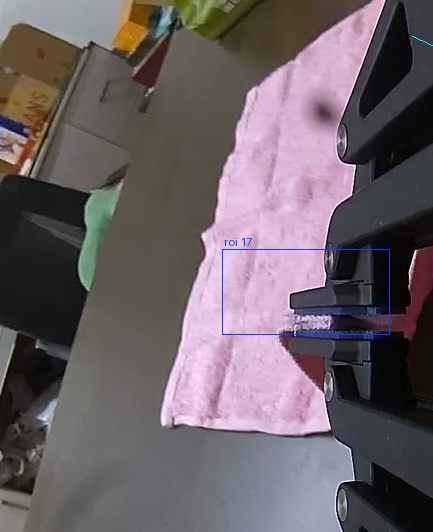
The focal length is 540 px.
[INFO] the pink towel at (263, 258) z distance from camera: 35 centimeters
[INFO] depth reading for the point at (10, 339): 155 centimeters
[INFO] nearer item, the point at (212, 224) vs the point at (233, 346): The point at (233, 346)
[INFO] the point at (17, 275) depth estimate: 142 centimeters
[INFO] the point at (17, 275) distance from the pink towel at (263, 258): 121 centimeters
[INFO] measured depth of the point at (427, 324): 23 centimeters
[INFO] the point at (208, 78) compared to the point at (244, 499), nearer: The point at (244, 499)
